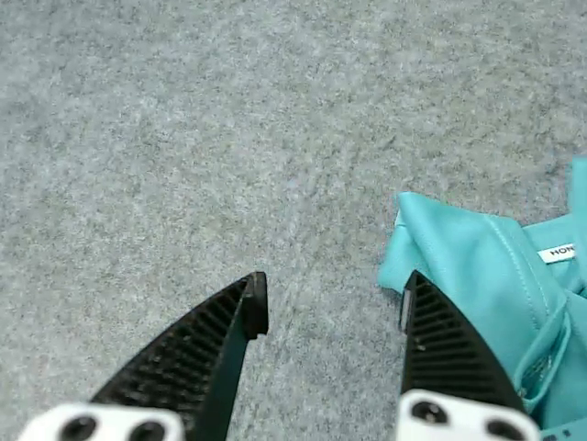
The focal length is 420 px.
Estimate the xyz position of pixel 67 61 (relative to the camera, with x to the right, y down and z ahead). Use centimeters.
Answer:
(-16.2, -11.6, 31.6)

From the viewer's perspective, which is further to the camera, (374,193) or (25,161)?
(25,161)

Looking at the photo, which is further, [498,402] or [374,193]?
[374,193]

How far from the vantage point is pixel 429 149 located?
0.783 feet

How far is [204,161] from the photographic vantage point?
0.876ft

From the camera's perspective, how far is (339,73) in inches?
10.44

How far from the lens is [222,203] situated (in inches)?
10.04

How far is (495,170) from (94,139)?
0.254 m

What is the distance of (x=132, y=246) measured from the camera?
10.21 inches

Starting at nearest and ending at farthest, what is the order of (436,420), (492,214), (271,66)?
(436,420) → (492,214) → (271,66)

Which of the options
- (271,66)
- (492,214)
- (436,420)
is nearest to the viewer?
(436,420)

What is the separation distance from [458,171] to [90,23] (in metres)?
0.289

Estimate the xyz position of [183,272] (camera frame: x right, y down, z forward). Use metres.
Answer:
(-0.059, 0.034, 0.248)

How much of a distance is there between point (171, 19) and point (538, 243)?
279mm

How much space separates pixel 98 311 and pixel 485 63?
27.3 cm

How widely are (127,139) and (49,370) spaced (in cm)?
15.1

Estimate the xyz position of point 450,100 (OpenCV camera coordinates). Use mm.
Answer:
(98, -67, 246)

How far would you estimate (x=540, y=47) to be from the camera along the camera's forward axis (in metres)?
0.244

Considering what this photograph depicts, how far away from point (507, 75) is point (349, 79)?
90 millimetres

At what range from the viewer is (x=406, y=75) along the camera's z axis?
0.839 feet

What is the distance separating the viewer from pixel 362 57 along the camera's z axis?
26.5 centimetres

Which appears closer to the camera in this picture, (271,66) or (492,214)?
(492,214)

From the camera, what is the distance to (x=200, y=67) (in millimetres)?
290
